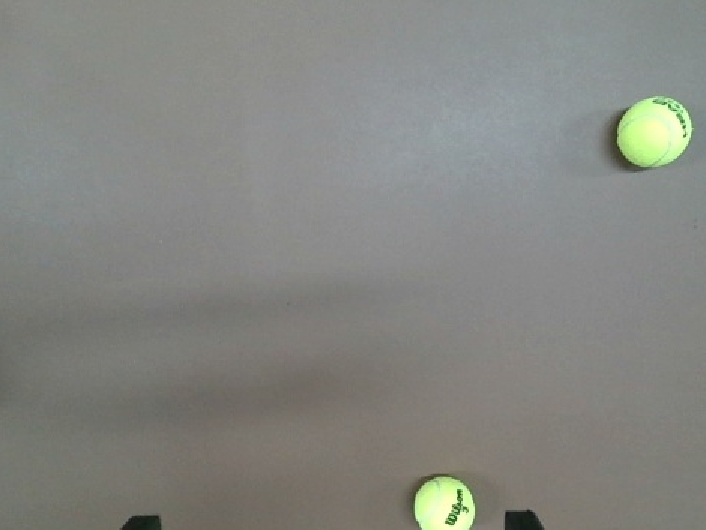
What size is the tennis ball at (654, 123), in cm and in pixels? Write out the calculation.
Actual size ≈ 6.4 cm
Edges: (654, 96), (654, 165)
Apparent size = 165 - 96 = 69 px
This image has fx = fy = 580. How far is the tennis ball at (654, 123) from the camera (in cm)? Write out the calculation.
Depth = focal length * actual size / apparent size = 580 * 6.4 / 69 = 53.8 cm
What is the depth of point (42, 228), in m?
0.632
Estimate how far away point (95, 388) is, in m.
0.669
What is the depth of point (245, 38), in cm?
58.8
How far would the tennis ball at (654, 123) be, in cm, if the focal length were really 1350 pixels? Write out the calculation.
Depth = focal length * actual size / apparent size = 1350 * 6.4 / 69 = 125.2 cm
